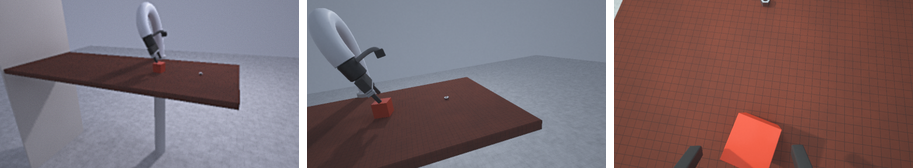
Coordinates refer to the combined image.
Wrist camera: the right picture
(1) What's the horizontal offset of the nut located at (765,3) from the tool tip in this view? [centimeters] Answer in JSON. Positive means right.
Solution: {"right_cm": 2.0}
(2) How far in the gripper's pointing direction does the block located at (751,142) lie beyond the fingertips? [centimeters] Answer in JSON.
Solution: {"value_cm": 1.3}
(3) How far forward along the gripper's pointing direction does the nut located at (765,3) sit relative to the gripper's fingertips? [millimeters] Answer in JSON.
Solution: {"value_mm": 149}
